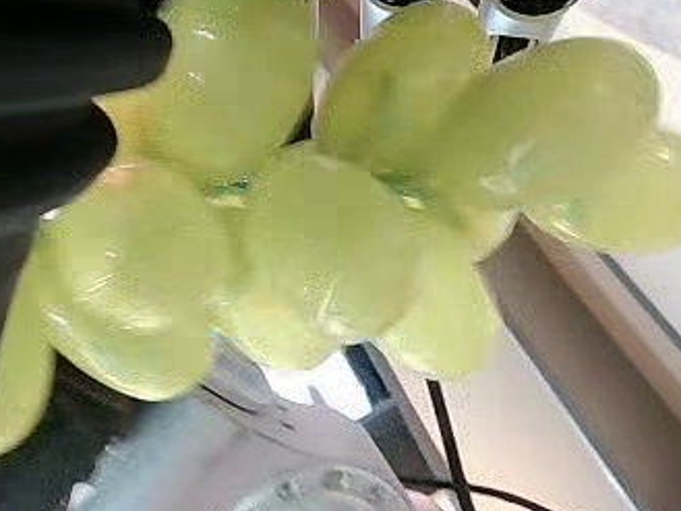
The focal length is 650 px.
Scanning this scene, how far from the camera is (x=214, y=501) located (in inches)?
6.67

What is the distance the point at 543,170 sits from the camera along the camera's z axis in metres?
0.088

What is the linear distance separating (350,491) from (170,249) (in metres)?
0.121

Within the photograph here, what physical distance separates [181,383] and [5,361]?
0.082 feet

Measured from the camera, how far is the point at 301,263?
0.280ft

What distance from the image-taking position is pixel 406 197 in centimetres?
9.7

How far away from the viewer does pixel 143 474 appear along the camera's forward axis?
162mm

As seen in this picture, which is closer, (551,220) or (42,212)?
(42,212)

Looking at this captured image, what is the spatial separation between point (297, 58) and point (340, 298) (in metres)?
0.035

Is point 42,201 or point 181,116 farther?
point 181,116

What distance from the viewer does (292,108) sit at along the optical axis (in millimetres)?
95

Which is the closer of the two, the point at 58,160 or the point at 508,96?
the point at 58,160

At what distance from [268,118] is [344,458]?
12.2 centimetres

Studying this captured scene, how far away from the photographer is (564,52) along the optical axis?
0.092 meters

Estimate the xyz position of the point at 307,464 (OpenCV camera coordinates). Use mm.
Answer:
(-9, 59, 177)

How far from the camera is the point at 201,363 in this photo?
0.316 ft

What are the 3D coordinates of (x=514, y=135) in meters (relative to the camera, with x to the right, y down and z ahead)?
(0.024, -0.016, 0.089)
